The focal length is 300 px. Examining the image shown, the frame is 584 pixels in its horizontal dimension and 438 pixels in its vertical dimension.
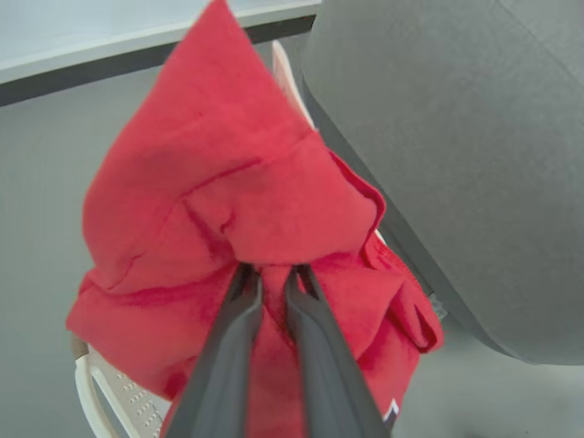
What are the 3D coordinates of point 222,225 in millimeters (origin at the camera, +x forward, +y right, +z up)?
(91, -21, -2)

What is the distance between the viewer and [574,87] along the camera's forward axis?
0.282m

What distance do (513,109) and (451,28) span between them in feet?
0.333

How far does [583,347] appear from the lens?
0.313 m

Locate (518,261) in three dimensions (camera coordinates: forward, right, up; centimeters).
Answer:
(32.5, 23.8, -4.5)

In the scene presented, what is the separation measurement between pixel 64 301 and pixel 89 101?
349 millimetres

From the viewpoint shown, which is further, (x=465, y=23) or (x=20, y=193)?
(x=20, y=193)

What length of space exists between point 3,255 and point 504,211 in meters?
0.614

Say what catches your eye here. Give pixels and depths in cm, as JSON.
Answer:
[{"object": "red garment", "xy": [243, 201], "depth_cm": 8.6}]

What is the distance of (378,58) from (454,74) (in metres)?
0.088

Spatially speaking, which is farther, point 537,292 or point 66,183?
point 66,183

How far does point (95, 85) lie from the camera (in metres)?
0.515

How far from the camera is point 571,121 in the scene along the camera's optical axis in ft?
0.918

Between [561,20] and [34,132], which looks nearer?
[561,20]

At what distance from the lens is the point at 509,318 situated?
35.6 cm

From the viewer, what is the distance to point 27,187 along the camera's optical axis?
16.14 inches

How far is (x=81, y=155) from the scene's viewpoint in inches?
17.97

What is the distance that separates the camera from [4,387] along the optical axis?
12.06 inches
